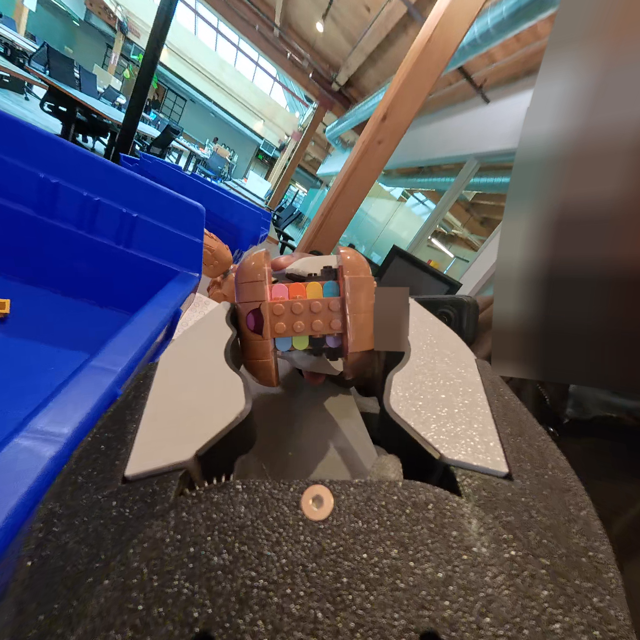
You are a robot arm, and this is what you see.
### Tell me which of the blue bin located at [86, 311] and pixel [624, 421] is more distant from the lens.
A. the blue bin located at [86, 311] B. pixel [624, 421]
B

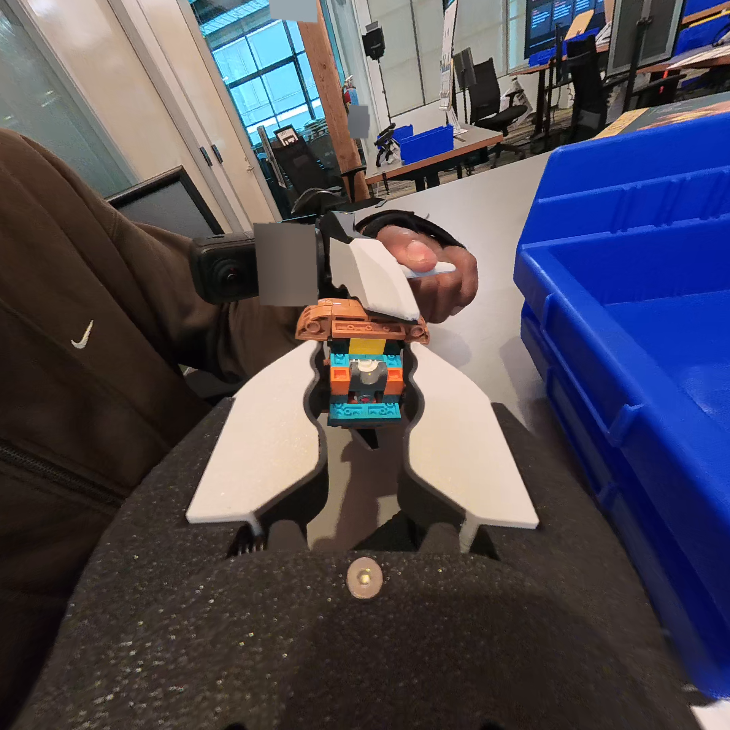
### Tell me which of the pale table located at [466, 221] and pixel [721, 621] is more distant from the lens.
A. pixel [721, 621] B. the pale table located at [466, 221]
B

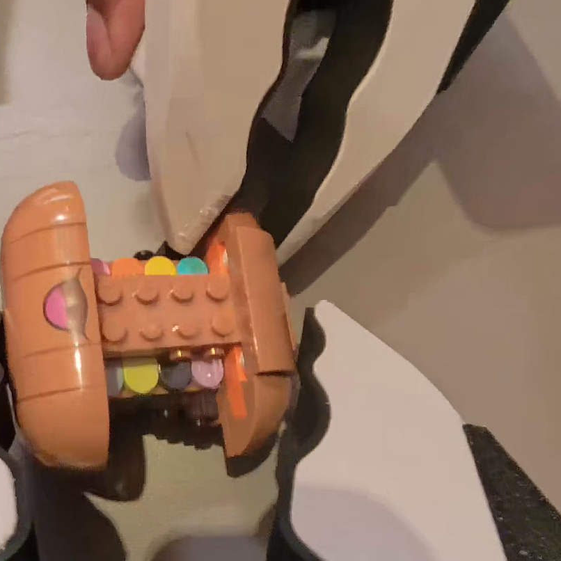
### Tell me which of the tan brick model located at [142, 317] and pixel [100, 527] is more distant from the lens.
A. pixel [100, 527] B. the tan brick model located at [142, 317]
A

